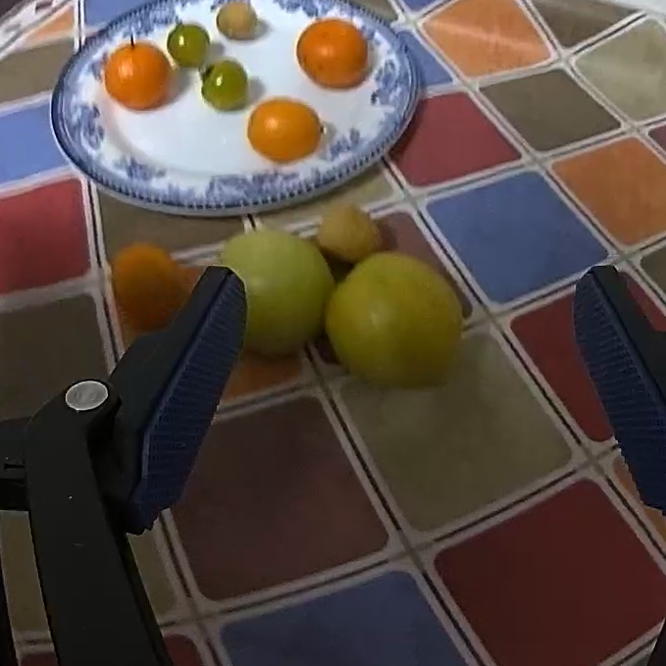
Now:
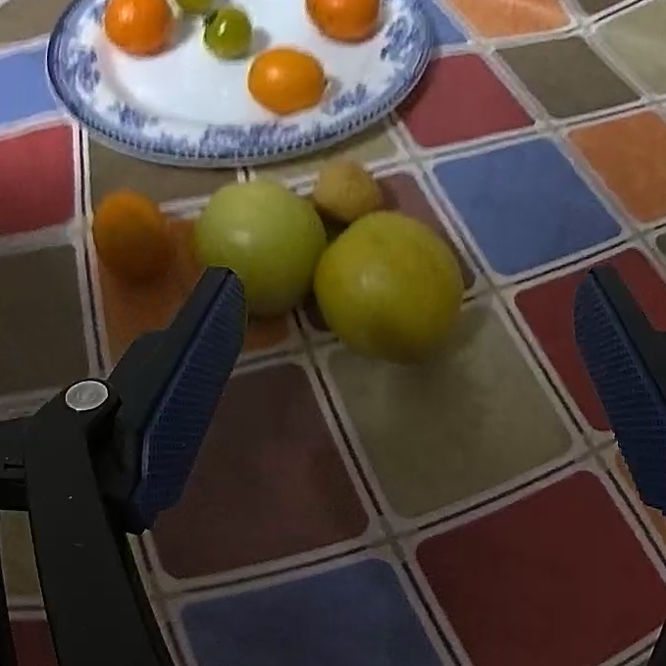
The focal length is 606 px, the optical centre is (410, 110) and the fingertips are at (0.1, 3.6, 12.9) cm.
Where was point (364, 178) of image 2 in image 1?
[363, 219]
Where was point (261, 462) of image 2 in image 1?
[284, 488]
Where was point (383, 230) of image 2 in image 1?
[384, 269]
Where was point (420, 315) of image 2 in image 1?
[423, 342]
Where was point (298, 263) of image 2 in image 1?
[307, 302]
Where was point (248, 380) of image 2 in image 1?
[267, 413]
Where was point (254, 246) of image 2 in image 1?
[266, 289]
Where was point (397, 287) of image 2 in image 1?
[400, 319]
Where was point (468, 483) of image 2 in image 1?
[478, 496]
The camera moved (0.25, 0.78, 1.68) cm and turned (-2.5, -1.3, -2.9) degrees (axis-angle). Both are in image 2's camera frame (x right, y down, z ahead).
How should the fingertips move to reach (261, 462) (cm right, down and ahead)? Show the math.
In image 1: (284, 488)
Lens distortion: too large to triangulate
Estimated depth ≈ 17.0 cm
Right of the camera ≈ -4.9 cm
Down from the camera ≈ 11.5 cm
Offset = (right, down, depth) - fingertips = (-4.9, 11.5, 17.0) - (0.1, 3.6, 12.9) = (-5.0, 7.9, 4.1) cm
Would closing now pinch that exact spot? no
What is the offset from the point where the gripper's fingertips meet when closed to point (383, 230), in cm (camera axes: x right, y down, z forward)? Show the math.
In image 1: (384, 269)
Lens distortion: too large to triangulate
Estimated depth ≈ 19.5 cm
Right of the camera = (x - centre x) · depth / focal length = (383 - 410) · 19.5 / 606 = -0.9 cm
Down from the camera = (y - centre y) · depth / focal length = (230 - 110) · 19.5 / 606 = 3.9 cm
Offset = (right, down, depth) - fingertips = (-0.9, 3.9, 19.5) - (0.1, 3.6, 12.9) = (-1.0, 0.3, 6.6) cm
Would closing now pinch that exact spot? no
